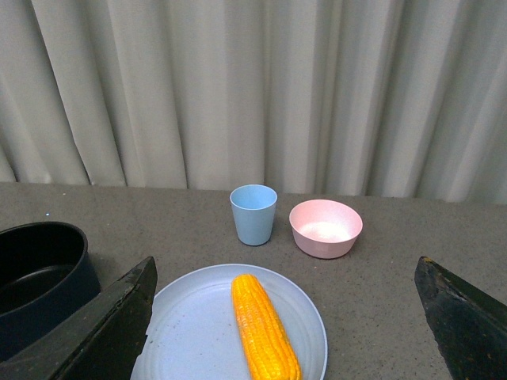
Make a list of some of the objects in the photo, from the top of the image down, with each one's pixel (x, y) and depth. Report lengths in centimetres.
- gray curtain: [407, 98]; 59.3 cm
- blue cup: [253, 206]; 56.3 cm
- pink bowl: [322, 229]; 57.4 cm
- black pot: [47, 272]; 48.7 cm
- white plate: [192, 332]; 39.1 cm
- yellow corn cob: [268, 352]; 31.6 cm

